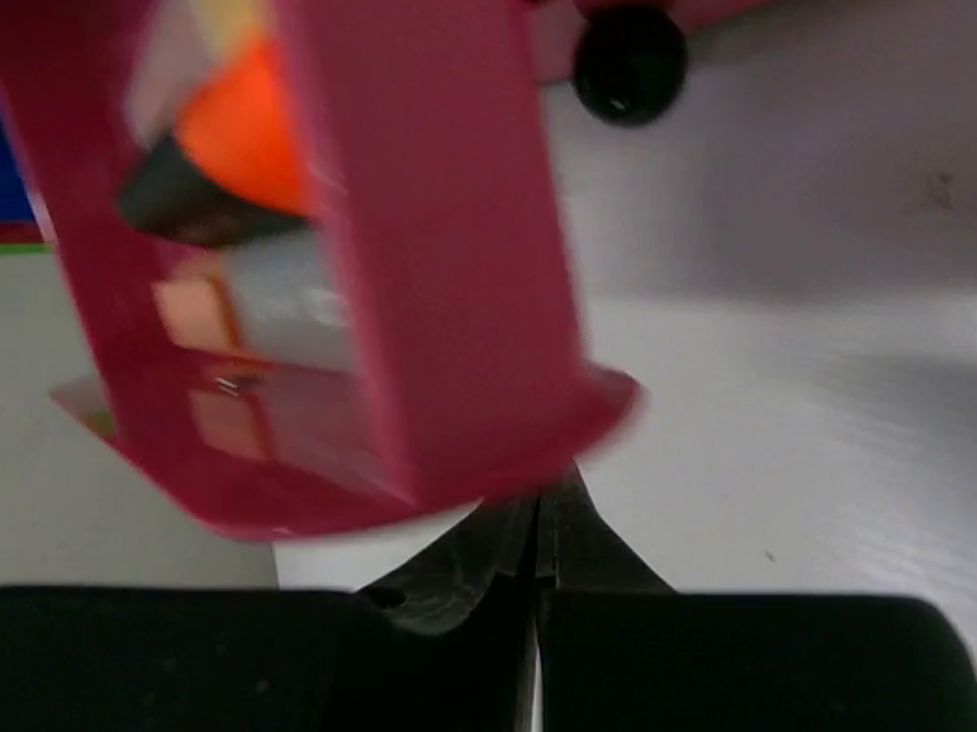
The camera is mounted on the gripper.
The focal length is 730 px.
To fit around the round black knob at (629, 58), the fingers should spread 0.028 m.
